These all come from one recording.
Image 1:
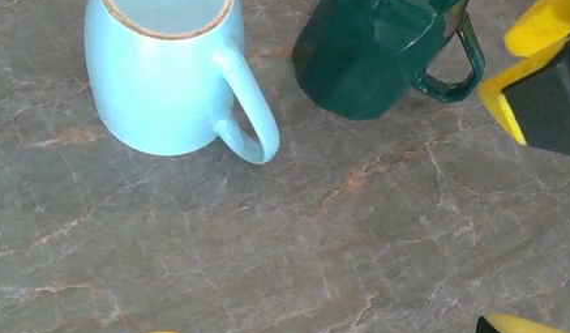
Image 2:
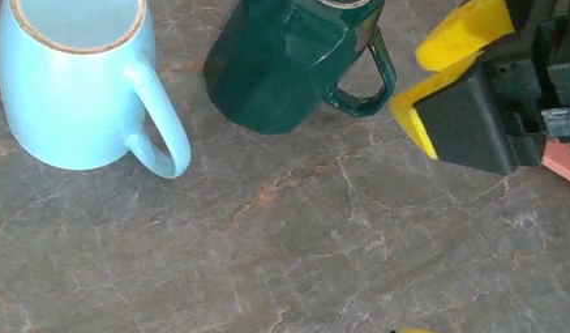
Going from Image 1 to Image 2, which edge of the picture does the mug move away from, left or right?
right
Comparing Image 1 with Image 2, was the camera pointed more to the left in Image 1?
yes
